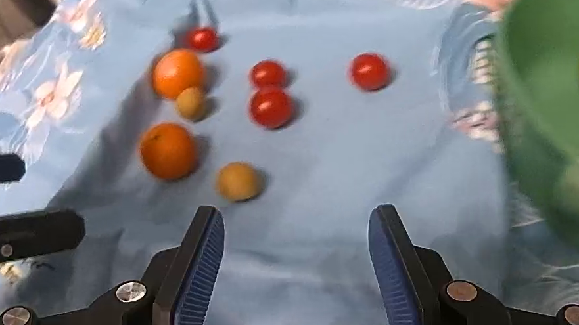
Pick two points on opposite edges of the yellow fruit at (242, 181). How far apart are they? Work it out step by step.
Real size ≈ 2.9 cm
Edges: (215, 181), (261, 181)
Size in pixels = 261 − 215 = 46 px
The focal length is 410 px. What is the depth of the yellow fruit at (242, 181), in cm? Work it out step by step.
Distance = focal length × real size / size in pixels = 410 × 2.9 / 46 = 25.8 cm
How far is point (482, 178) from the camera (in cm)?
19.1
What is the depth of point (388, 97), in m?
0.292
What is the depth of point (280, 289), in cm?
19.4
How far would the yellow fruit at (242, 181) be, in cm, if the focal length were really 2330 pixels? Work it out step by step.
Distance = focal length × real size / size in pixels = 2330 × 2.9 / 46 = 146.9 cm
